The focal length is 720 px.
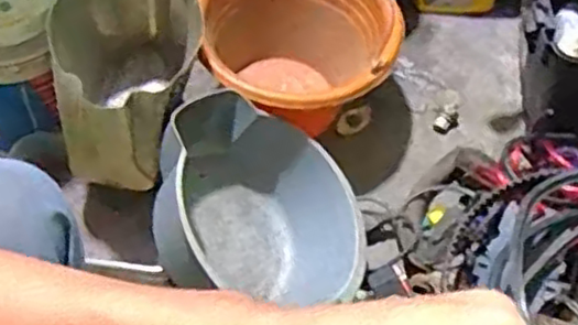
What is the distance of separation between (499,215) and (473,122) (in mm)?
245

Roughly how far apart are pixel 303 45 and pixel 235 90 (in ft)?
0.837

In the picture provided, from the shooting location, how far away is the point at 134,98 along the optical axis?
0.725m

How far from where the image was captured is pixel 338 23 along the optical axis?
3.289 feet

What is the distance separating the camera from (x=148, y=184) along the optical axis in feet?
2.679

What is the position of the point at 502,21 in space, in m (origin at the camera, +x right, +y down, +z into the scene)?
(0.302, -0.206, 1.109)

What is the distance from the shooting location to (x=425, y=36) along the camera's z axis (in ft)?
3.635

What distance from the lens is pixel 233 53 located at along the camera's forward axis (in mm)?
1010

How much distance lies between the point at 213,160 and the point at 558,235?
1.205 ft

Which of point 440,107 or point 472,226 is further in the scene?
point 440,107

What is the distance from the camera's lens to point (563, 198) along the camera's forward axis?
0.811 metres

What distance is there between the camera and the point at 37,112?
2.797ft

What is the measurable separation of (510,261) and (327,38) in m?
0.424

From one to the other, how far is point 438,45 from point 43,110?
0.579 metres

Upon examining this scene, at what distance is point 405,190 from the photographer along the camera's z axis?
91.8 centimetres

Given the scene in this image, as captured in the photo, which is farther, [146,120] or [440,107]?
[440,107]

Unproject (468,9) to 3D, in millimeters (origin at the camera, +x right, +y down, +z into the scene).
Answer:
(257, -226, 1114)

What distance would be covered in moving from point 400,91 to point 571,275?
0.385m

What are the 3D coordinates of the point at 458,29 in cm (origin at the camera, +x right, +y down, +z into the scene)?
(24.2, -19.7, 111.3)

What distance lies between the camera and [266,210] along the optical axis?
2.869 ft
